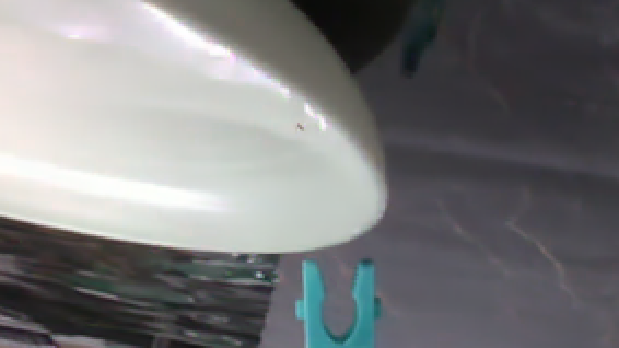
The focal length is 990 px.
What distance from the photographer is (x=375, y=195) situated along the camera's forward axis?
0.655 feet

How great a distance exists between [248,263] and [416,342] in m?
0.141

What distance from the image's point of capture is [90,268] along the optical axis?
563 millimetres

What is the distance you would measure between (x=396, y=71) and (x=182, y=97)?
62 millimetres

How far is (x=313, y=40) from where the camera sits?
16.8 cm

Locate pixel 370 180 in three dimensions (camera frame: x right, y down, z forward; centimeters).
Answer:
(1.2, 0.1, 19.2)

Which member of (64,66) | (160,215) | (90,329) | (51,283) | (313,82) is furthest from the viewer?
(90,329)

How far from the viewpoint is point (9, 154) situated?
294 millimetres

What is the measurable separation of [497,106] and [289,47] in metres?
0.078

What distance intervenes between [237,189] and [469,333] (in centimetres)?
25.3

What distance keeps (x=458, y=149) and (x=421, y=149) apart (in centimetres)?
1.1

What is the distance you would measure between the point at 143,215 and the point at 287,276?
0.612 ft

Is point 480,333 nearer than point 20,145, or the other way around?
point 20,145

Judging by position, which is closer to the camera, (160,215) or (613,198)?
(613,198)

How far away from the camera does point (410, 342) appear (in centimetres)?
55.6

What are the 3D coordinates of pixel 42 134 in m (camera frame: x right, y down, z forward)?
(-0.076, -0.011, 0.286)

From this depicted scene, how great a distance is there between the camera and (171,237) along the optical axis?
0.289m

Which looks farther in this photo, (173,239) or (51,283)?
(51,283)

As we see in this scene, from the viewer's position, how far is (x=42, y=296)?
0.724 metres

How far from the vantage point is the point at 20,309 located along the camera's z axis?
830mm

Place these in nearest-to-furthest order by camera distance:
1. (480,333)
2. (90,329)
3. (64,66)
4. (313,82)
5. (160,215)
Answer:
(313,82) → (64,66) → (160,215) → (480,333) → (90,329)

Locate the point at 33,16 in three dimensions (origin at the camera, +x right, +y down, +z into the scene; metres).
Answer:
(-0.063, -0.036, 0.229)

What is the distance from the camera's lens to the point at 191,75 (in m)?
0.238
